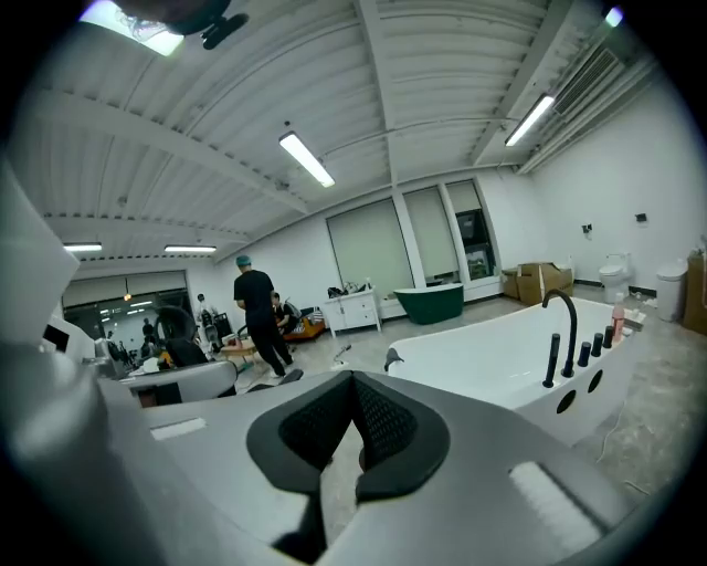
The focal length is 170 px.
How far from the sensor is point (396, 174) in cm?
247.7

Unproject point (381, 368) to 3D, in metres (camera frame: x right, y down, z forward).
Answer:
(0.293, 0.898, 1.681)

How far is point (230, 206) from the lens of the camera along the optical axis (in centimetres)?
227.5

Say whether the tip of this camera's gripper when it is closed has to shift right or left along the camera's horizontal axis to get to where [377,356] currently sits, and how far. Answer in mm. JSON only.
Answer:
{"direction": "right", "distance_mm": 290}

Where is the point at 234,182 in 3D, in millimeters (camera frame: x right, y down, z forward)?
(-1679, -1443, 1810)

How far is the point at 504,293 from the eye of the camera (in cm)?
256.3

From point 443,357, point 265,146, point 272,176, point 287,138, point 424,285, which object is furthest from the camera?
point 424,285

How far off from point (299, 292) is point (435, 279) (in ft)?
9.626

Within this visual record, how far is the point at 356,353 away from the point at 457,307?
178.8 centimetres

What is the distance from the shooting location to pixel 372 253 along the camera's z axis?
10.989 ft

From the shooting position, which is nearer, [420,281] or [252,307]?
[252,307]

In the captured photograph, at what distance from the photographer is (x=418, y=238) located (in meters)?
3.070

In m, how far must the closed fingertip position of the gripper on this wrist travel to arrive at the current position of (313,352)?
2.754

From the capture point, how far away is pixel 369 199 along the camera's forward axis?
10.358 ft

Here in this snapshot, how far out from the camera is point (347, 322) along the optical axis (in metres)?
3.001

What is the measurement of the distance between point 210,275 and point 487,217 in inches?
273.92

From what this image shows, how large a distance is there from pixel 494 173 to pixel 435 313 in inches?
124.14

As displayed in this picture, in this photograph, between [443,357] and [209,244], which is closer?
[443,357]

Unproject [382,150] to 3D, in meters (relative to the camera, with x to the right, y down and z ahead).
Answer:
(0.419, -2.007, 2.055)

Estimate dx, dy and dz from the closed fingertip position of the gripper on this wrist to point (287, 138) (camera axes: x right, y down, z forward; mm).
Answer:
(-619, -1432, 1086)

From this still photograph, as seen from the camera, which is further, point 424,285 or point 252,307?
point 424,285

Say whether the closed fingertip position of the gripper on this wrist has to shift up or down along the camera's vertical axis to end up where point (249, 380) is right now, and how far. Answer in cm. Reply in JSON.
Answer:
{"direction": "down", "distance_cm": 125.4}

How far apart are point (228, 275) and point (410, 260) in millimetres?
4799

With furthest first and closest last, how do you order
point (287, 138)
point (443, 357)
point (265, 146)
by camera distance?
1. point (265, 146)
2. point (287, 138)
3. point (443, 357)

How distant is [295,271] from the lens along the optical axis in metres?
3.672

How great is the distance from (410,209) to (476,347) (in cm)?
292.7

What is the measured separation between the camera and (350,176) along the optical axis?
2571 millimetres
